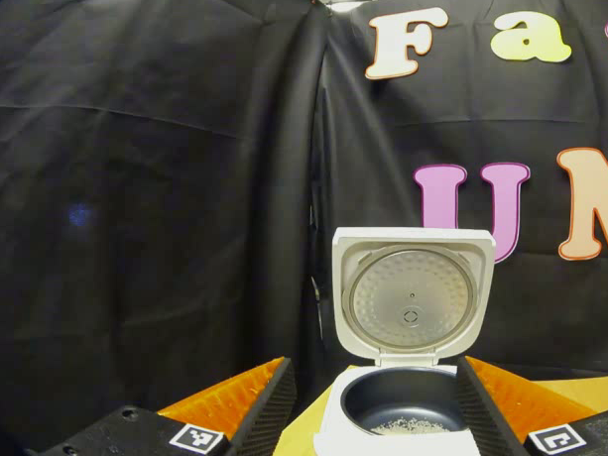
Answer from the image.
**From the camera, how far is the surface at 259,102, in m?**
0.718 m

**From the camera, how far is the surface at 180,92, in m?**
0.523 m

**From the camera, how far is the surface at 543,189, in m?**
0.561 m

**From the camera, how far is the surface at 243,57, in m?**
0.653 m

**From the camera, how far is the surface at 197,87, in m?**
0.556 m

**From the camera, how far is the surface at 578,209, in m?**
0.501 m

